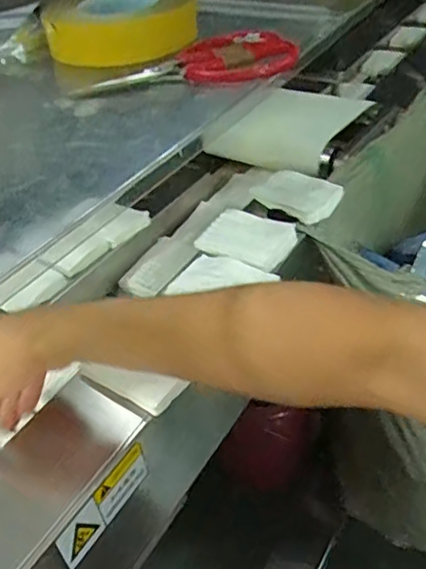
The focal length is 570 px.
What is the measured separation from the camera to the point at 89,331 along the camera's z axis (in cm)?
41.8

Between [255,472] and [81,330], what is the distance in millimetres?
826

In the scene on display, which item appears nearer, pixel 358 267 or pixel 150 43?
pixel 150 43

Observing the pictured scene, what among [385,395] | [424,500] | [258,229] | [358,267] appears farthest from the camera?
[424,500]

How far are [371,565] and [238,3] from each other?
104.8 cm

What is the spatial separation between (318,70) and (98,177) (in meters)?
0.734

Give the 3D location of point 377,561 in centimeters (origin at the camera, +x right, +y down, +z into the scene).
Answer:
(33.2, 56.0, 112.6)

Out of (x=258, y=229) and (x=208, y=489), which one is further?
(x=208, y=489)

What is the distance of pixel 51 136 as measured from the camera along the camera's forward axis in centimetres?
41.1

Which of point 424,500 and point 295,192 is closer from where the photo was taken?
point 295,192

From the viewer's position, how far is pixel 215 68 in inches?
18.69

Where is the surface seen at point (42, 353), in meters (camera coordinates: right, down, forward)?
(-0.127, 0.051, 0.418)

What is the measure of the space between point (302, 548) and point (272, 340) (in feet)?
3.054

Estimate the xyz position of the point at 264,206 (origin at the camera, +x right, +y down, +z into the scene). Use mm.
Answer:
(67, -100, 735)

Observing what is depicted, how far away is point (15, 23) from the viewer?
57.7cm

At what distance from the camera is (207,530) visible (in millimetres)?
1182

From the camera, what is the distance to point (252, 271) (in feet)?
2.005

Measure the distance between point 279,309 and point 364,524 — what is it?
0.912 metres

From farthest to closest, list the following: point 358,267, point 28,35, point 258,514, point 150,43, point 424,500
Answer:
point 258,514
point 424,500
point 358,267
point 28,35
point 150,43

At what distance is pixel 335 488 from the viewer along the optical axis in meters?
1.115

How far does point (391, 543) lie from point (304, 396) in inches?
34.99

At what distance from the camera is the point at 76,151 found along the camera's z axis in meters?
0.395

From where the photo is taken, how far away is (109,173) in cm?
37.3
